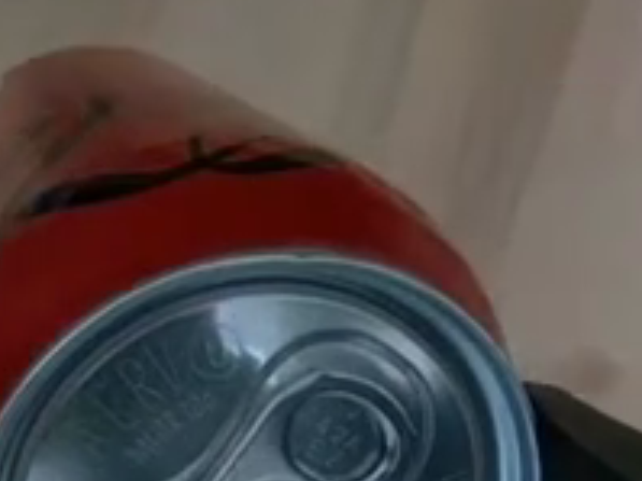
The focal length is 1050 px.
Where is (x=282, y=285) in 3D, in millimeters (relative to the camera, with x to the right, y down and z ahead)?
(-3, 4, 84)

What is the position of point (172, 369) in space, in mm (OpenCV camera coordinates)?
(-12, 10, 83)

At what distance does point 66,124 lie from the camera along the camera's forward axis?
119 mm

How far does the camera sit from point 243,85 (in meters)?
0.284

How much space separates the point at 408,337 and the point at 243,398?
0.015 metres

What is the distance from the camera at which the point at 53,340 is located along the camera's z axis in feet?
0.259

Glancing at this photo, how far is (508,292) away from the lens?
34.7 centimetres

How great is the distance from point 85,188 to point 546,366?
0.279m

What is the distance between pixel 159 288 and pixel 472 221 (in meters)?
0.270

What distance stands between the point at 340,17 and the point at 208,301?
0.216 meters

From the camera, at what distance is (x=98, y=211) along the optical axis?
0.087 metres

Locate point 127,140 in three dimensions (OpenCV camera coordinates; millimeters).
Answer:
(-19, -10, 101)

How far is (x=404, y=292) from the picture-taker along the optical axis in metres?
0.087

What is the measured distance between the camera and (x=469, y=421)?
3.62 inches

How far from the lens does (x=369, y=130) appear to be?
336 mm

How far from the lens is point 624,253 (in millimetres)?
352

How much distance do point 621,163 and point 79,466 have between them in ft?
0.962

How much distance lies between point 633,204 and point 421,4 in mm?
93
